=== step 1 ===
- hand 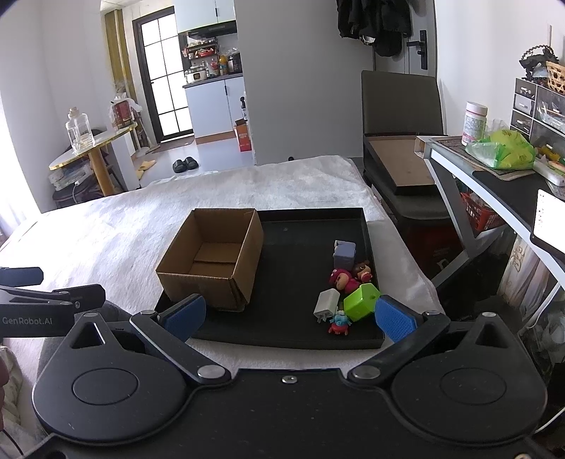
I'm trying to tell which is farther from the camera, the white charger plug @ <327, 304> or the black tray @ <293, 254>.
The black tray
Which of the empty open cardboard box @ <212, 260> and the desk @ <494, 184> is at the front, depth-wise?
The desk
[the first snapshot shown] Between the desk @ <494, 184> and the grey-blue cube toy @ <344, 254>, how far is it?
29.3 centimeters
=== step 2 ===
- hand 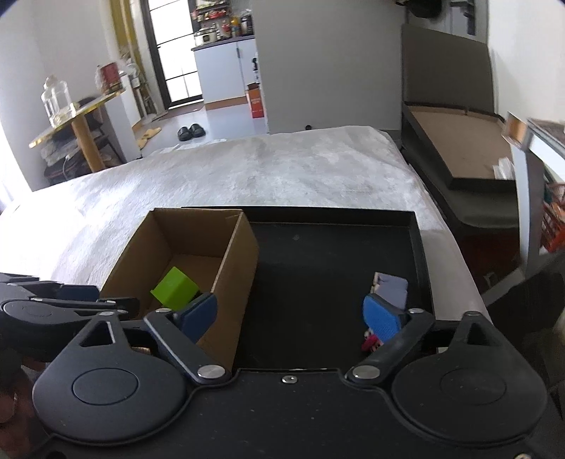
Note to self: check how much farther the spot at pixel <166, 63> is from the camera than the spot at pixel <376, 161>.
185.7 centimeters
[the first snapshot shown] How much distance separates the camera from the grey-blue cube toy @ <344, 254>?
48.1 centimeters
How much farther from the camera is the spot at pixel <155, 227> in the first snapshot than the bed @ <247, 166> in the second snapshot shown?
9.9 centimeters
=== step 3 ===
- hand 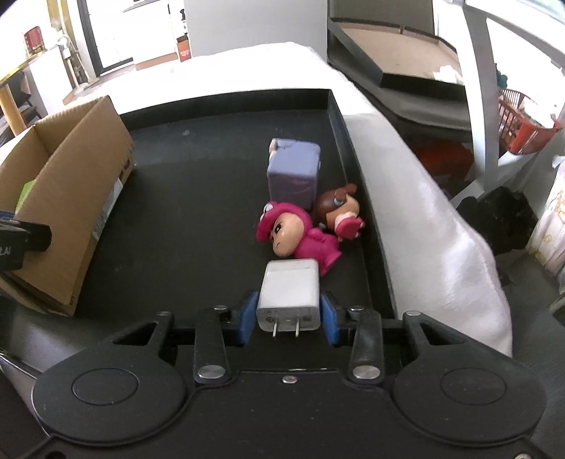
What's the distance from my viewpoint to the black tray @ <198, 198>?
22.9 centimeters
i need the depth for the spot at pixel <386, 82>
39.8 centimeters
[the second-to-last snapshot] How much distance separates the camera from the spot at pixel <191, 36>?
220.4 centimeters
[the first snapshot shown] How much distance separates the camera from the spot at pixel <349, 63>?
145.6 centimeters
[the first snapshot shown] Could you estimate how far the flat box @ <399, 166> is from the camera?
81.4 centimeters
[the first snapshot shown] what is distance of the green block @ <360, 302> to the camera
37.9 centimeters
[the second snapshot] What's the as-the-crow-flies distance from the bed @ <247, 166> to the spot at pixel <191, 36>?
278.0 centimeters
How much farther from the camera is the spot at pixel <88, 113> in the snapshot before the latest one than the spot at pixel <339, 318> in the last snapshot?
104.6 centimeters
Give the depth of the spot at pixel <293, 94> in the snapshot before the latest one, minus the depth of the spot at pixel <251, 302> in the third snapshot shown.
129.9 centimeters
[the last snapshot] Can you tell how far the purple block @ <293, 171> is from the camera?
19.0 centimeters
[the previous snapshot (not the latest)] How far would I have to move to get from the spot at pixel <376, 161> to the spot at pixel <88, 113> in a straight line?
163.6 centimeters
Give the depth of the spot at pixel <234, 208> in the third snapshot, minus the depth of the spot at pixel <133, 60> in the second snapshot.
-199.0 centimeters
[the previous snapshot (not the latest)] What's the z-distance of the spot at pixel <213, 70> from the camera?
218.1 centimeters
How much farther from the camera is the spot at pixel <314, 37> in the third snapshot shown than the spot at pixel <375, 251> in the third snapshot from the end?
71.0 centimeters
